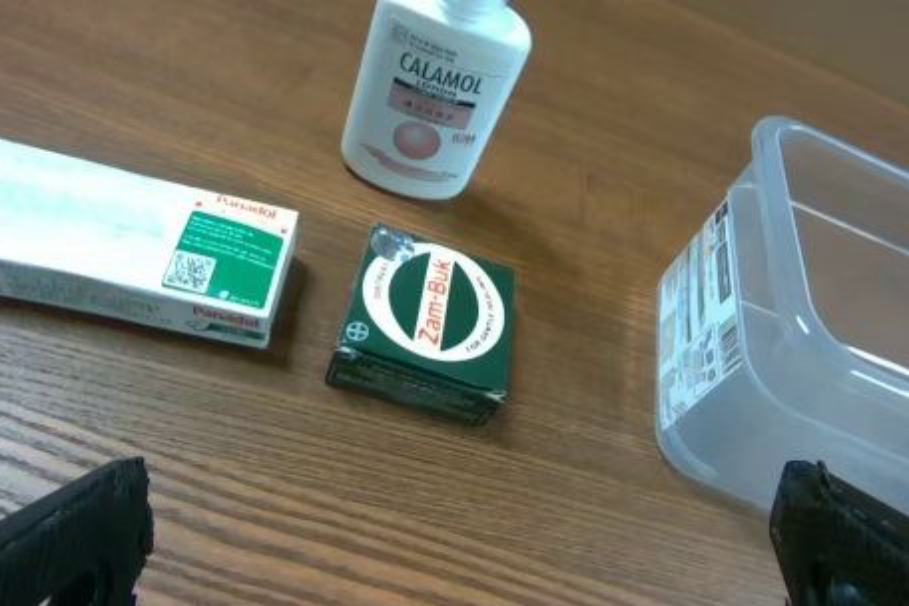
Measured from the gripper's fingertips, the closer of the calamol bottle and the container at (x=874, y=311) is the calamol bottle.
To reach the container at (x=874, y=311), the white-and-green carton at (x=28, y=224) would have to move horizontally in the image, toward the right.
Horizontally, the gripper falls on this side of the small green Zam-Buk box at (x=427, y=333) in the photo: right
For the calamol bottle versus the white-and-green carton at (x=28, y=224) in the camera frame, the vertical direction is up.
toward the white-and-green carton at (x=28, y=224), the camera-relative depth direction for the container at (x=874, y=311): closer
